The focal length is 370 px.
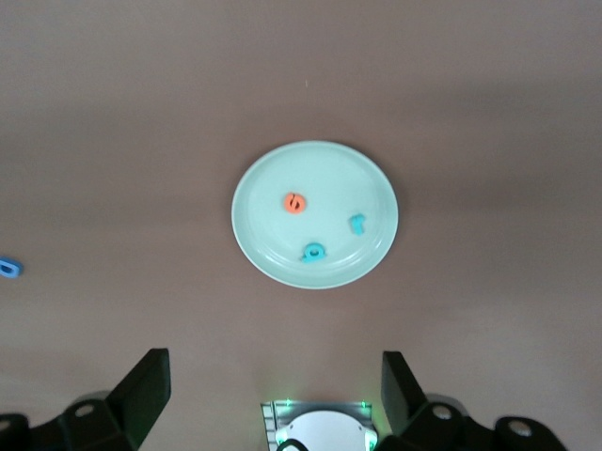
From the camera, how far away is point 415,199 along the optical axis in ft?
1.444

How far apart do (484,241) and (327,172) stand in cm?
22.2

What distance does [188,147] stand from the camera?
0.424 m

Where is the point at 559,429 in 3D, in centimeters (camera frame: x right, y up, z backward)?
(45.6, -36.2, -64.4)

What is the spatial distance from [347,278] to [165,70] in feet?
1.065

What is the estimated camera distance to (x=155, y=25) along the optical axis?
14.27 inches

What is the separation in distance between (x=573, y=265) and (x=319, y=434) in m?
0.466

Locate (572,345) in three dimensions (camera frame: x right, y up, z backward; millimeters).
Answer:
(404, -178, -542)

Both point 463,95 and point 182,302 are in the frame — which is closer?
point 463,95

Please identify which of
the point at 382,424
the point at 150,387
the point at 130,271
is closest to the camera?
the point at 150,387

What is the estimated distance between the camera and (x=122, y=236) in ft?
1.608

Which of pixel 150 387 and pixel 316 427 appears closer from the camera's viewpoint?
pixel 150 387

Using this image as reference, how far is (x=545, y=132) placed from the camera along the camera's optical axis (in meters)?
0.392

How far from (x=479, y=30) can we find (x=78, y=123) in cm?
44.1

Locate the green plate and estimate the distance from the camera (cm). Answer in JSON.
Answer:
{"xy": [272, 178], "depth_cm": 43.5}

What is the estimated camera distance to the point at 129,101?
0.401 metres

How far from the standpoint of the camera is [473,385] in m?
0.597

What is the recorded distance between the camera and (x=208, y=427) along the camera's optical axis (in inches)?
27.47
